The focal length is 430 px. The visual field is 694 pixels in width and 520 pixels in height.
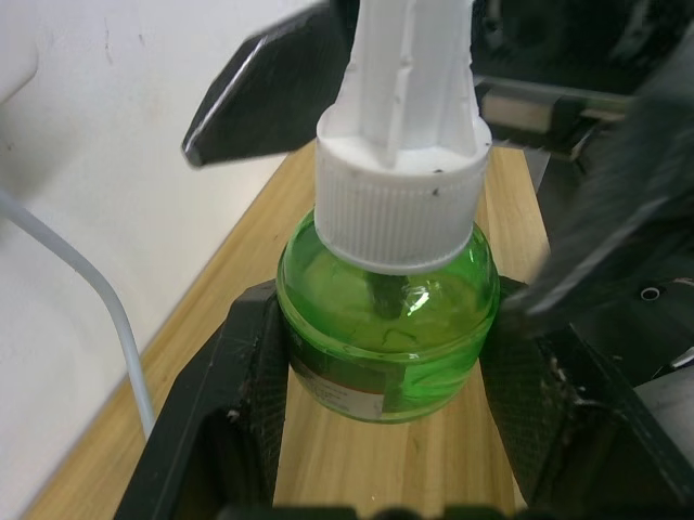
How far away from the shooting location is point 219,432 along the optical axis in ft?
0.20

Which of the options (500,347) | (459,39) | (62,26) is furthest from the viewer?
(62,26)

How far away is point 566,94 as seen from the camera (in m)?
0.09

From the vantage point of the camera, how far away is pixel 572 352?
65 millimetres

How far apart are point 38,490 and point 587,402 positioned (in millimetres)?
284

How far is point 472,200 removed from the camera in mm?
61

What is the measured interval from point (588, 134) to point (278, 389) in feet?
0.27

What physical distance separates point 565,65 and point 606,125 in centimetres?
1.5

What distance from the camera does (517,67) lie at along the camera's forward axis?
0.307 feet

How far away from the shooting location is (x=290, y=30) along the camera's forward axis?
0.09 m

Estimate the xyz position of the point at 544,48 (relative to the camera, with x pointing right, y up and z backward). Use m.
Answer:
(0.042, 0.044, -0.089)

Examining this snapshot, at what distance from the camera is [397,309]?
0.07m

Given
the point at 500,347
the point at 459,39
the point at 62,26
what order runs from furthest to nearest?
the point at 62,26, the point at 500,347, the point at 459,39

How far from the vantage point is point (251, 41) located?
8.4cm

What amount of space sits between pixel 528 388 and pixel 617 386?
0.01m

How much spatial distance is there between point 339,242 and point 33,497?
268 millimetres

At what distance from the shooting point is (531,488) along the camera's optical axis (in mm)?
68

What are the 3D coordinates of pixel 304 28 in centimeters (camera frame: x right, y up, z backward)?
(-0.9, 4.7, -8.8)

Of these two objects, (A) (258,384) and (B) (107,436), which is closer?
(A) (258,384)

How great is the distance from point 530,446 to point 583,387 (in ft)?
0.05

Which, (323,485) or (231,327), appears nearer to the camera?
(231,327)

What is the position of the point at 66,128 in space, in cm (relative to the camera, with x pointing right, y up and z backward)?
(-13.9, 6.4, -21.0)
